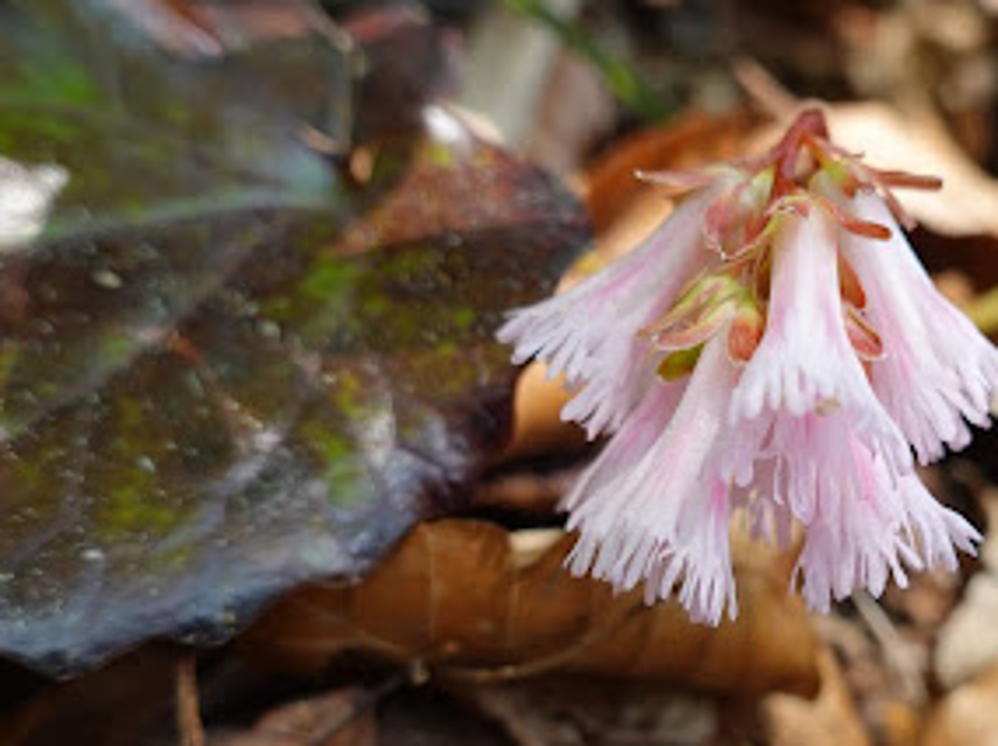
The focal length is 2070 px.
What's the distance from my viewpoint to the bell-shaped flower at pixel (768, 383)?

approximately 110 mm

